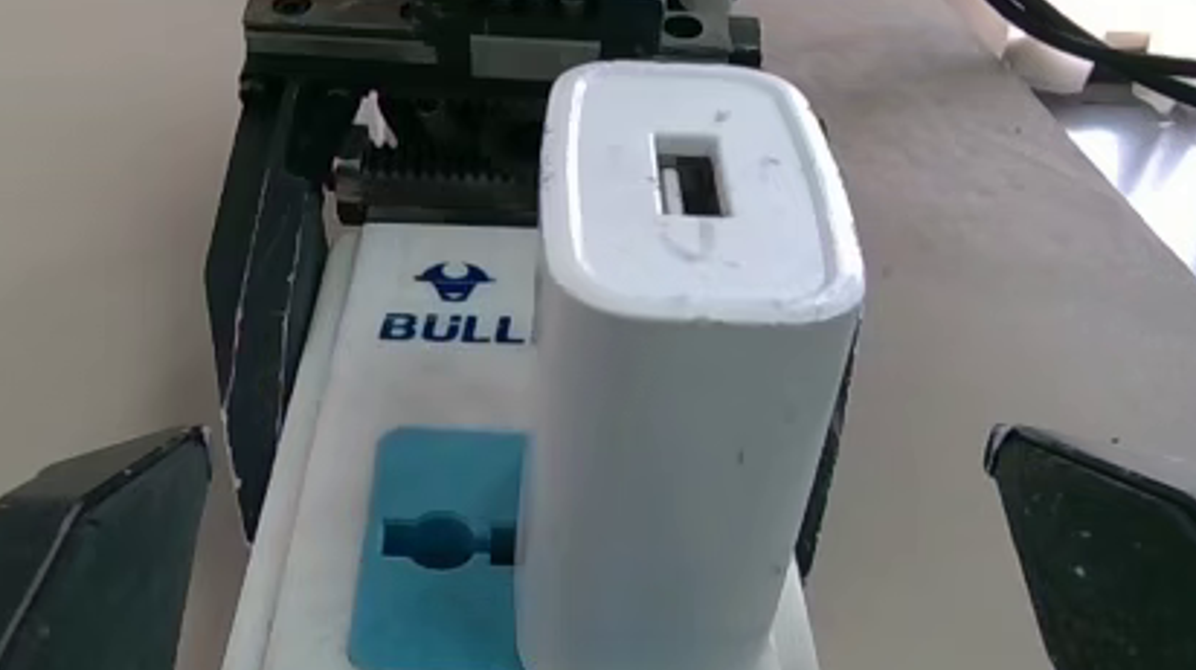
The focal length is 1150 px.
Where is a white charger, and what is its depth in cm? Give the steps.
Pixel: (680, 407)
Opposite edges: (539, 380), (838, 398)
Span in pixels = √((838 − 539)² + (398 − 380)²) = 300 px
Actual span ≈ 2.3 cm
Distance = focal length × actual span ÷ span in pixels = 1150 × 2.3 ÷ 300 = 8.8 cm
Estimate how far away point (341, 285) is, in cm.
15.9
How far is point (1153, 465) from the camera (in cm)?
8.5
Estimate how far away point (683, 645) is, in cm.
10.2
